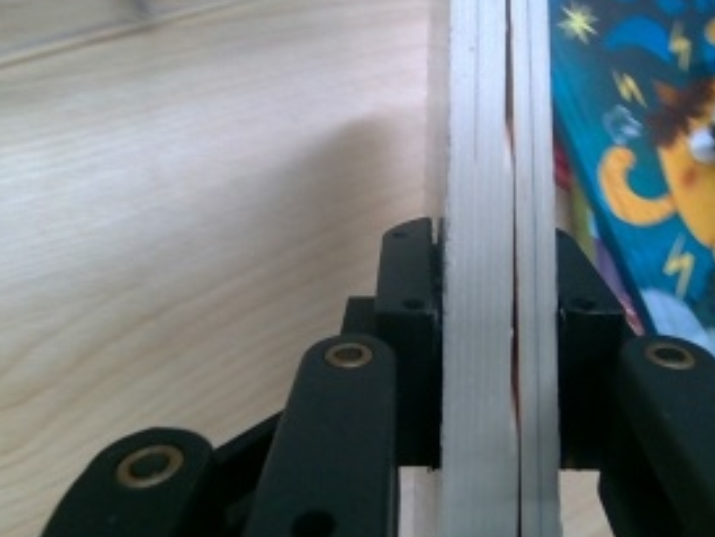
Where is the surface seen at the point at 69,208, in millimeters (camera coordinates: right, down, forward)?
(-104, -22, 217)

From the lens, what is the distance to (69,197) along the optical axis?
8.56 inches

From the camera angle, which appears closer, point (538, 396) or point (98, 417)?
point (538, 396)

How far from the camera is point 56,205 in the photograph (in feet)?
0.71

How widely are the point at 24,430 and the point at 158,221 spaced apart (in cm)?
8.6

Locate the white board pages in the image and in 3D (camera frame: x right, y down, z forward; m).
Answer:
(488, 271), at (0.019, 0.000, 0.079)

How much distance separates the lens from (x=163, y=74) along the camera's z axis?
0.741ft

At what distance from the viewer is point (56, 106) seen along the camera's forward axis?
21.8cm

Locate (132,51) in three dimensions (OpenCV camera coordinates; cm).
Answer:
(-8.5, -8.3, 22.4)

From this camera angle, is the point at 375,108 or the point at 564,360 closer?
the point at 564,360

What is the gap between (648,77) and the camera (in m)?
0.24

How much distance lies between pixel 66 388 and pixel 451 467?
182 millimetres

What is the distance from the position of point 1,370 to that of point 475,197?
196 millimetres

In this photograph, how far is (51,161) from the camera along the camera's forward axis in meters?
0.22

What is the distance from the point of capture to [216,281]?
226mm

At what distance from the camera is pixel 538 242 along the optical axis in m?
0.08

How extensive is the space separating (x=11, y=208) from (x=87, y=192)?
0.082ft
